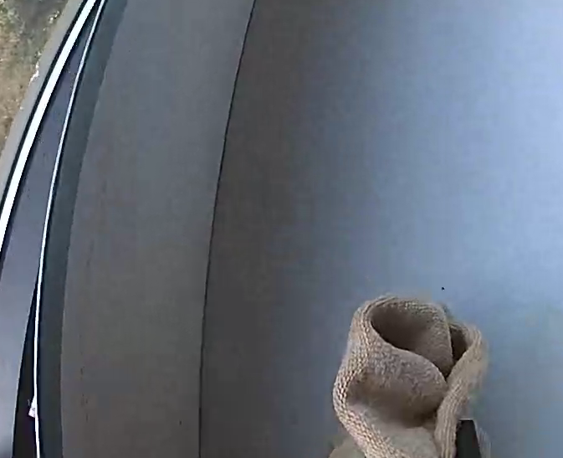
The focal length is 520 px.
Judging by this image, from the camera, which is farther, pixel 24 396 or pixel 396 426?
pixel 24 396

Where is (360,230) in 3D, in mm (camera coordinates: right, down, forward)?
(27, 1, 172)

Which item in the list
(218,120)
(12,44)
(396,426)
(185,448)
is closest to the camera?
(396,426)

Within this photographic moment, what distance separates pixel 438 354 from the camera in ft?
0.354

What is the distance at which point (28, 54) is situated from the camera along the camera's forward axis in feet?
2.419

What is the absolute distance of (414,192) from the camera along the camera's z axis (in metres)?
0.171

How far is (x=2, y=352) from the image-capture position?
1.922 ft

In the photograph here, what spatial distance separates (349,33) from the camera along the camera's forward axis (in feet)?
0.603

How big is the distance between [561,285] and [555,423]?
4.9 cm

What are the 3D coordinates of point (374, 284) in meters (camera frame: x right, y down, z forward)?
(0.031, 0.018, 0.169)

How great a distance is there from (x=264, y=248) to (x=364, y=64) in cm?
7.5

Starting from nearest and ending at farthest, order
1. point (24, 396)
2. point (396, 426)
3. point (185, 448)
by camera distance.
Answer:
point (396, 426) < point (185, 448) < point (24, 396)

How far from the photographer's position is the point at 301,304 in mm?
171

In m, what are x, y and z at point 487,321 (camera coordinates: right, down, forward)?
(0.069, 0.031, 0.161)

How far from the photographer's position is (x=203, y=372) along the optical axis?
17.1 centimetres

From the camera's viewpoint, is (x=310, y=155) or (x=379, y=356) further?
(x=310, y=155)

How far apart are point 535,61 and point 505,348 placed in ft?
0.361

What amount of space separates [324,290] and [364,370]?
0.070 meters

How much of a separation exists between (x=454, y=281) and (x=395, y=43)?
0.091 m

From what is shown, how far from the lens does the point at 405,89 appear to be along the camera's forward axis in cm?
17.8

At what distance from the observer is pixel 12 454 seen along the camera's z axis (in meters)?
0.567

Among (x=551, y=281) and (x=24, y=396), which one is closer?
(x=551, y=281)
